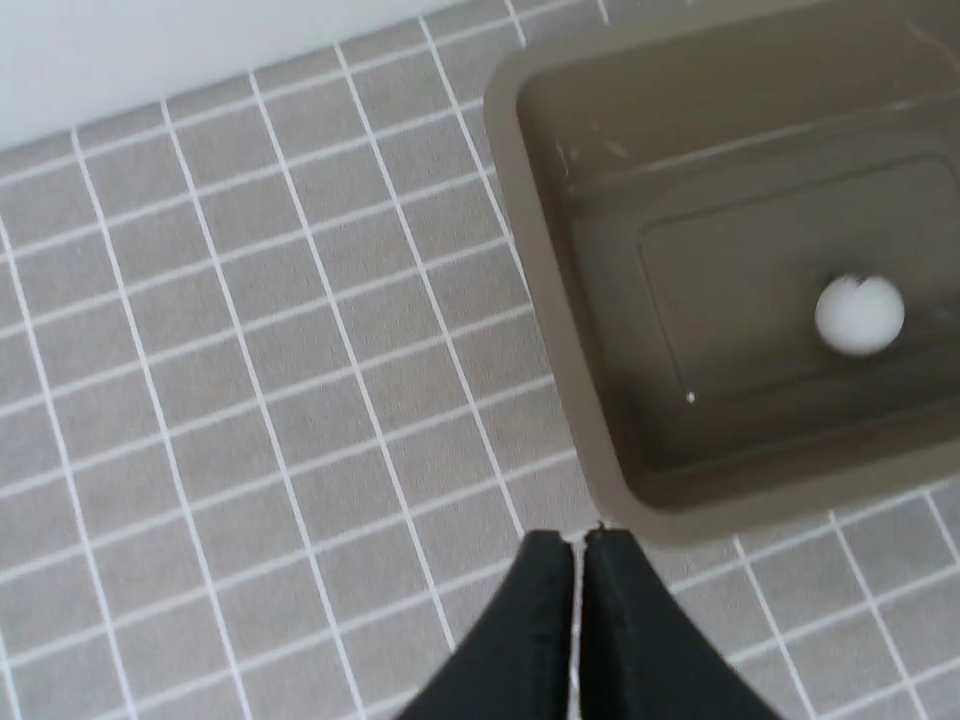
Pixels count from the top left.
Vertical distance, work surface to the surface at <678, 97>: 0.055 metres
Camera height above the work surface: 0.436 metres
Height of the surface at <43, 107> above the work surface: 0.023 metres
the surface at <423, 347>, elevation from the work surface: 0.000 metres
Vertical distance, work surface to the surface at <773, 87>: 0.045 metres
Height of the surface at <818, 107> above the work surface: 0.018 metres
